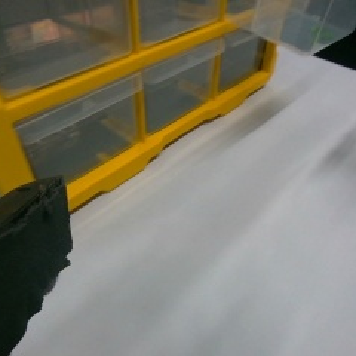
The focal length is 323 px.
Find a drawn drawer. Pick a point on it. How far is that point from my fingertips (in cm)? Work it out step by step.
Where the fingertips would meet: at (224, 199), depth ≈ 11.4 cm
Drawn drawer: at (309, 22), depth ≈ 28.9 cm
Ahead = object depth − fingertip depth = 28.9 − 11.4 = 17.5 cm
Right of the fingertips ≈ 9.1 cm
Down from the fingertips ≈ -14.8 cm
Straight-line distance = √(ahead² + right² + down²) = √(17.5² + 9.1² + (-14.8)²) = 24.7 cm
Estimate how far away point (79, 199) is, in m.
0.291
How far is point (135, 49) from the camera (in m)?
0.272
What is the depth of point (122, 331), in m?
0.226
